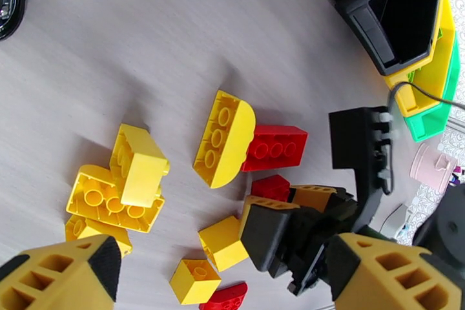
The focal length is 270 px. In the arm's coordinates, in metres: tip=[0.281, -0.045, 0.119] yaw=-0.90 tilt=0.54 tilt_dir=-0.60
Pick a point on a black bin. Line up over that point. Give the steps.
Black bin: at (397, 10)
Where the gripper would land: (159, 179)
Gap right in the picture ≈ 0.304 m
Gap up in the picture ≈ 0.131 m
Picture right, in the arm's axes = (cos(yaw), sin(yaw)) = (cos(-0.90), sin(-0.90)) = (0.622, -0.783)
Picture up, in the arm's axes = (-sin(yaw), cos(yaw)) = (0.783, 0.622)
Move = gap right · picture right + gap up · picture up = 0.304 · (0.622, -0.783) + 0.131 · (0.783, 0.622) = (0.292, -0.157) m
New position = tip + move = (0.281, -0.045) + (0.292, -0.157) = (0.573, -0.202) m
Distance to move = √(0.292² + (-0.157)²) = 0.332 m
Already lined up (within 0.02 m)? 0.332 ≥ 0.02, so no
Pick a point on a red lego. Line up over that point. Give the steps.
Red lego: at (277, 146)
Where the gripper would land: (159, 179)
Gap right in the picture ≈ 0.107 m
Gap up in the picture ≈ -0.013 m (measured in the arm's xy plane; from this camera angle, the point appears above the landing spot)
Picture right, in the arm's axes = (cos(yaw), sin(yaw)) = (cos(-0.90), sin(-0.90)) = (0.622, -0.783)
Picture up, in the arm's axes = (-sin(yaw), cos(yaw)) = (0.783, 0.622)
Move = gap right · picture right + gap up · picture up = 0.107 · (0.622, -0.783) + (-0.013) · (0.783, 0.622) = (0.056, -0.092) m
New position = tip + move = (0.281, -0.045) + (0.056, -0.092) = (0.337, -0.137) m
Distance to move = √(0.056² + (-0.092)²) = 0.108 m
Already lined up (within 0.02 m)? 0.108 ≥ 0.02, so no
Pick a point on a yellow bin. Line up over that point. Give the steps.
Yellow bin: at (431, 77)
Where the gripper would land: (159, 179)
Gap right in the picture ≈ 0.396 m
Gap up in the picture ≈ 0.050 m
Picture right, in the arm's axes = (cos(yaw), sin(yaw)) = (cos(-0.90), sin(-0.90)) = (0.622, -0.783)
Picture up, in the arm's axes = (-sin(yaw), cos(yaw)) = (0.783, 0.622)
Move = gap right · picture right + gap up · picture up = 0.396 · (0.622, -0.783) + 0.050 · (0.783, 0.622) = (0.285, -0.279) m
New position = tip + move = (0.281, -0.045) + (0.285, -0.279) = (0.566, -0.324) m
Distance to move = √(0.285² + (-0.279)²) = 0.399 m
Already lined up (within 0.02 m)? 0.399 ≥ 0.02, so no
